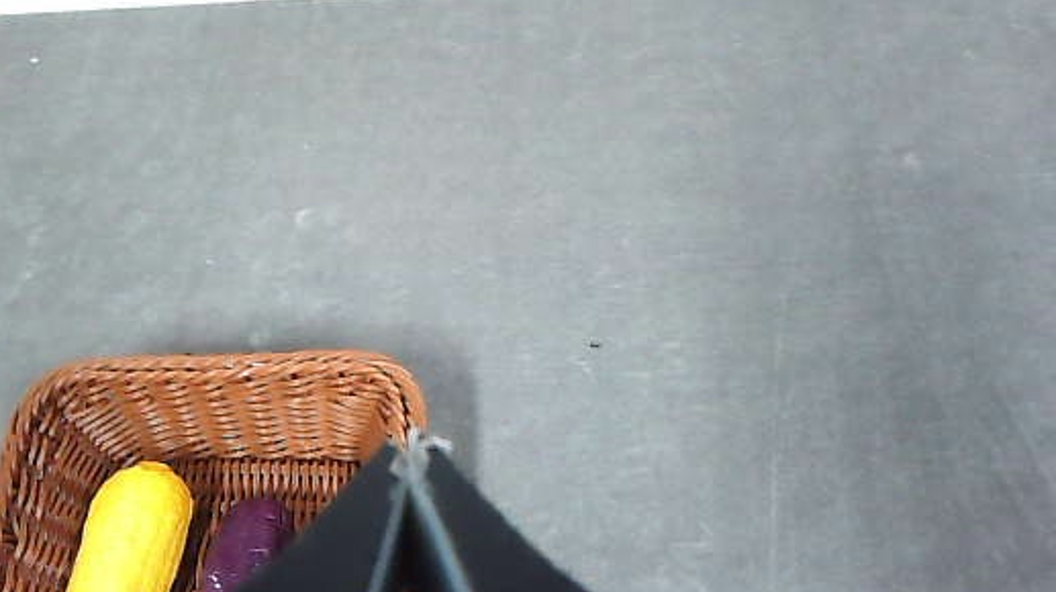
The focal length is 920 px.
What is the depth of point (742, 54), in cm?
58.9
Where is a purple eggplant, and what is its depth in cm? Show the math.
Location: (244, 548)
Edges: (203, 582), (282, 503)
Size in pixels = sqrt((282 - 203)^2 + (582 - 503)^2) = 112 px
Real size ≈ 4.6 cm
Depth = focal length * real size / size in pixels = 920 * 4.6 / 112 = 37.8 cm
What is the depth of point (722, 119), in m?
0.563
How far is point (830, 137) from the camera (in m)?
0.548
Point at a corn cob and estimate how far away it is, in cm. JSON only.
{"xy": [127, 548], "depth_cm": 39.9}
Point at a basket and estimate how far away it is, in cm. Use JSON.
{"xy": [217, 390], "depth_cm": 43.2}
